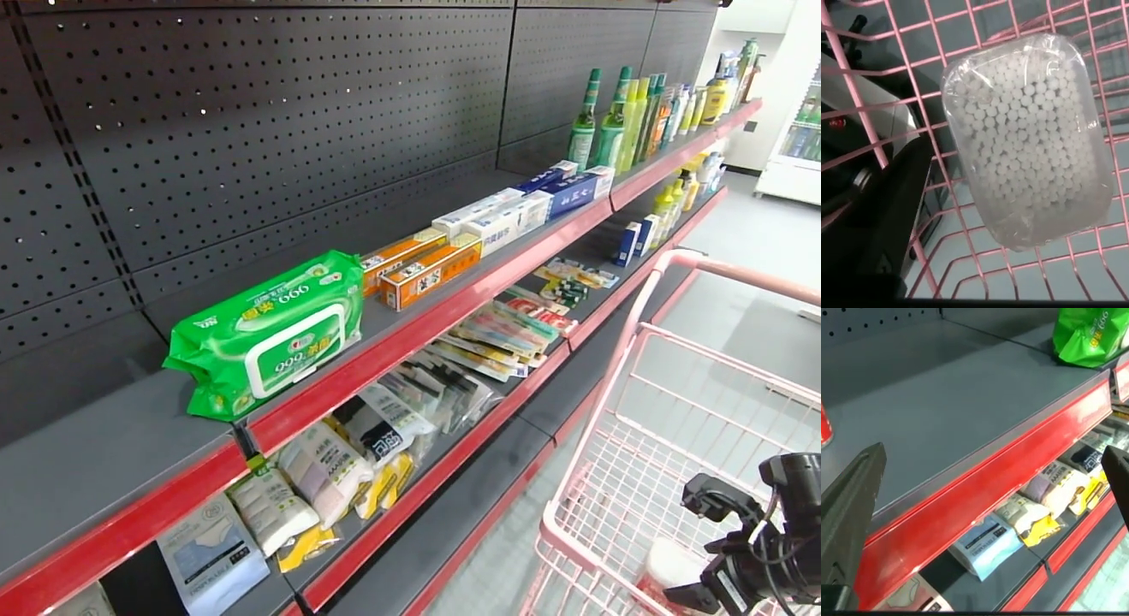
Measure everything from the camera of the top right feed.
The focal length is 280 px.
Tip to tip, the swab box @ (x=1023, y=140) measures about 90mm.
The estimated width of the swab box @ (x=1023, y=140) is 63mm.
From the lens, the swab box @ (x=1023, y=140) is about 123mm away.
